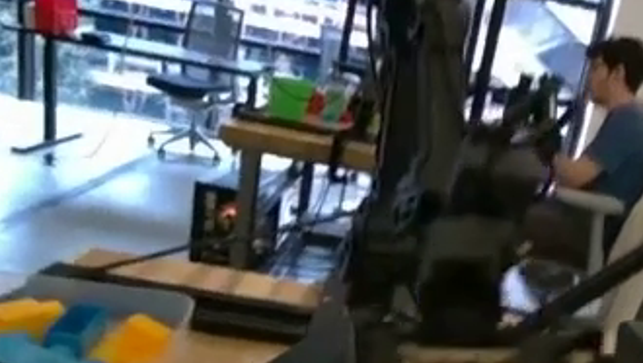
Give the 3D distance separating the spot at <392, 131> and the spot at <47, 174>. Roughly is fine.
4.0 meters.
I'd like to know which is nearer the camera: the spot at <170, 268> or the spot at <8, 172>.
The spot at <170, 268>.
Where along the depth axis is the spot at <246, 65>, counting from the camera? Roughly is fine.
4.7 meters.
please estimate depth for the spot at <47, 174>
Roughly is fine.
4.3 meters.
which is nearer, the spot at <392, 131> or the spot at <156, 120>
The spot at <392, 131>.
